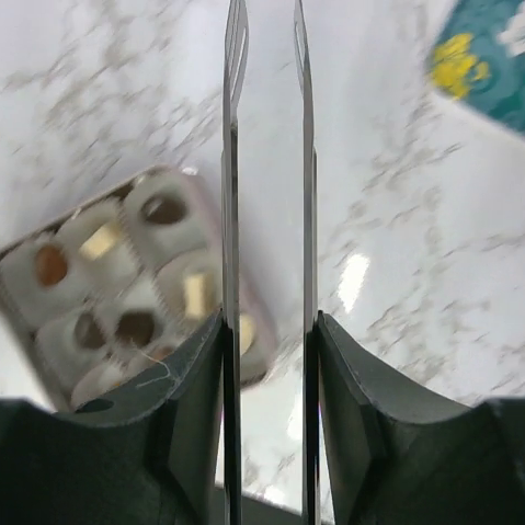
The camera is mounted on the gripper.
1. From the fingertips, how far forward (along the gripper axis) is the brown chocolate at pixel <49, 262>? Reply in plain English.
Something like 153 millimetres.
2. Relative to the hand, does the brown chocolate at pixel <49, 262> fall on the left or right? Reply in plain English.
Looks like left.
